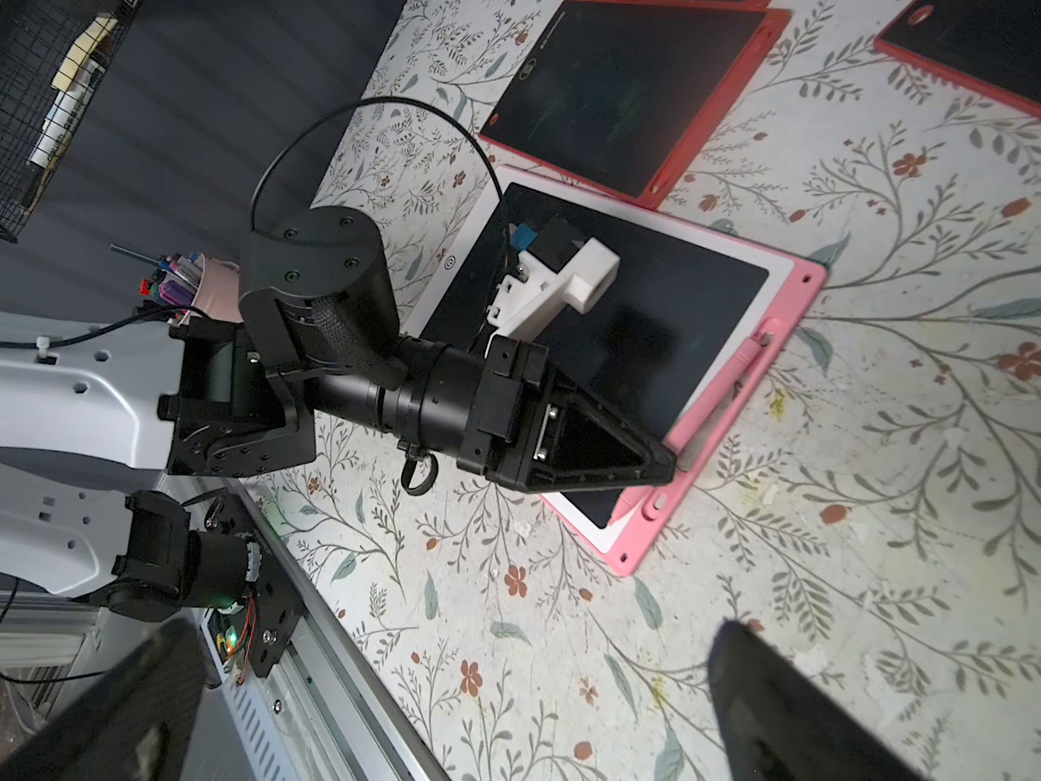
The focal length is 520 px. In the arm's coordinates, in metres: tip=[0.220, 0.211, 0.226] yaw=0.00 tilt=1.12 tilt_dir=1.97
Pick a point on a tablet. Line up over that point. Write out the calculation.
Tablet: at (685, 305)
Going straight down, the gripper lands at: (753, 667)
Offset right in the image ≈ 0.009 m (measured parallel to the ground, though from here the point appears left of the landing spot)
Offset up in the image ≈ 0.178 m
Image right, in the arm's axes = (cos(yaw), sin(yaw)) = (cos(0.00), sin(0.00)) = (1.000, 0.000)
Image up, in the arm's axes = (-sin(yaw), cos(yaw)) = (0.000, 1.000)
Move = offset right × image right + offset up × image up = 0.009 × (1.000, 0.000) + 0.178 × (0.000, 1.000) = (0.009, 0.178) m
New position = tip + move = (0.220, 0.211) + (0.009, 0.178) = (0.229, 0.389) m
Distance to move = √(0.009² + 0.178²) = 0.178 m
Lined up before the move (within 0.02 m)? 0.178 ≥ 0.02, so no
